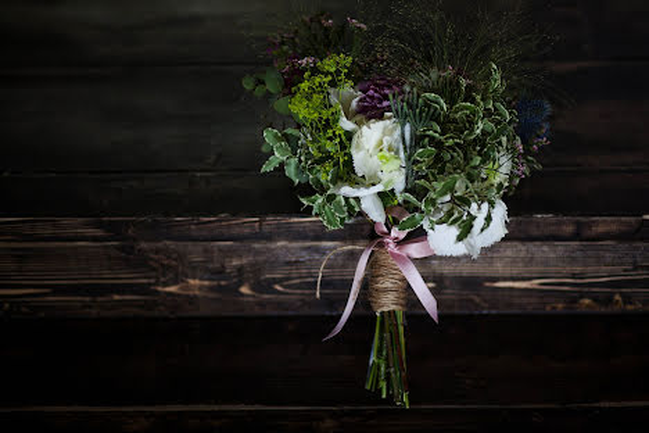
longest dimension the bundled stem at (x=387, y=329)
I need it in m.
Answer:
Maybe 0.158 meters.
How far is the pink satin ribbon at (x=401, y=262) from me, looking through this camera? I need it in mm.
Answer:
I'd say 710 millimeters.
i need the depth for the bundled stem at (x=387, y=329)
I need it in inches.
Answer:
Depth: 29.0 inches.
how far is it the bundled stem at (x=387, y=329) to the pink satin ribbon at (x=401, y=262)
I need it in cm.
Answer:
About 7.6 centimeters.
